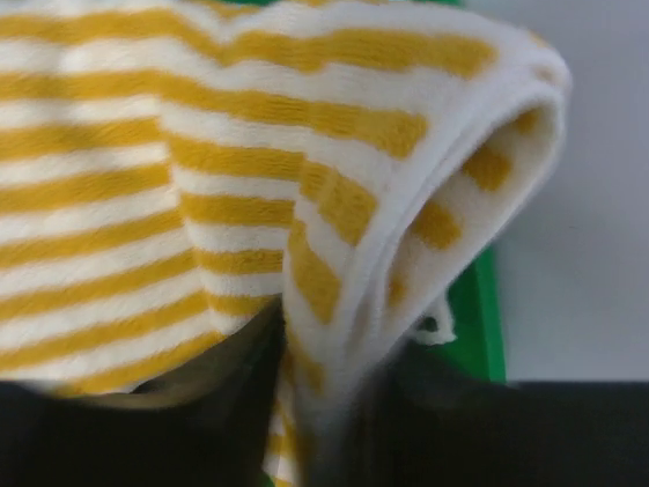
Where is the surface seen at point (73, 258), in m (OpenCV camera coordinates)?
(-0.096, 0.006, 0.177)

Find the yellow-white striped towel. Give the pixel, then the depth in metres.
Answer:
[137, 205], 0.181 metres

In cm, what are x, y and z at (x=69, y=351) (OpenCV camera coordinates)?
(-9.9, 4.2, 17.9)

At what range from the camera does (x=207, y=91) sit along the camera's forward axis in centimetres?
16.3

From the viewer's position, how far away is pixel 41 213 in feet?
0.569

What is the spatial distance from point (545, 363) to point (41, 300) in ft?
0.743

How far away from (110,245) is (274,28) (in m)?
0.102

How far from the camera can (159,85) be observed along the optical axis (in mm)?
176

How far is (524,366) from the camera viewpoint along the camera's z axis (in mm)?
235

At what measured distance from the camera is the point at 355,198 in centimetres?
9.9

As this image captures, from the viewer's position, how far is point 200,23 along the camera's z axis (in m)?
0.176

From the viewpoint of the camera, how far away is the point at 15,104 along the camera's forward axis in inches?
6.67

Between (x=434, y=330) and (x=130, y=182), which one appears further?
(x=434, y=330)

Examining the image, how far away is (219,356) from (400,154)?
5.6cm

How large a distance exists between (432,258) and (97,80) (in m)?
0.147

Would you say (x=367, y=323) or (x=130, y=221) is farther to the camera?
(x=130, y=221)

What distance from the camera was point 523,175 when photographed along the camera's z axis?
0.353 ft

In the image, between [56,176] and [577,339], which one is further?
[577,339]
